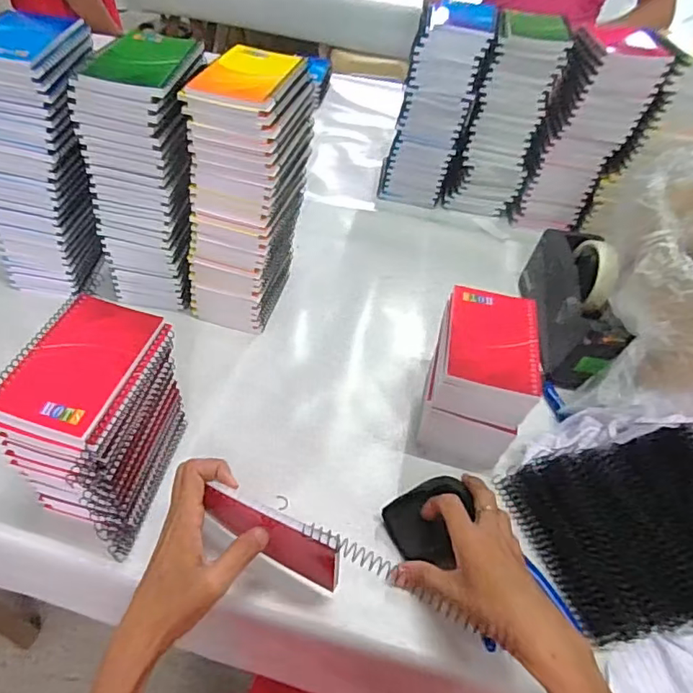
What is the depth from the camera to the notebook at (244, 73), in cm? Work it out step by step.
Opposite edges: (183, 94), (305, 62)
Physical size across the line of sight ~ 12.2 cm
Apparent size = sqrt((305 - 183)**2 + (94 - 62)**2) = 126 px
Focal length ~ 530 px
Distance = focal length * physical size / apparent size = 530 * 12.2 / 126 = 51.3 cm
